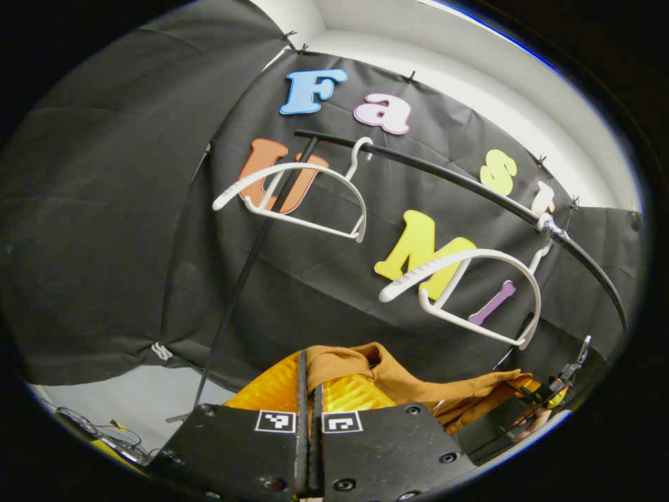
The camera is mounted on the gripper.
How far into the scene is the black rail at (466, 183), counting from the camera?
9.5 in

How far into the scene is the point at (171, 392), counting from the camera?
27.0 in

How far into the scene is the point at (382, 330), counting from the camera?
32.1 in

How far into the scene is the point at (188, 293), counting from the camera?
32.5 in

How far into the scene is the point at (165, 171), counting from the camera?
22.1 in

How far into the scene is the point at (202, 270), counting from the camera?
32.6 in

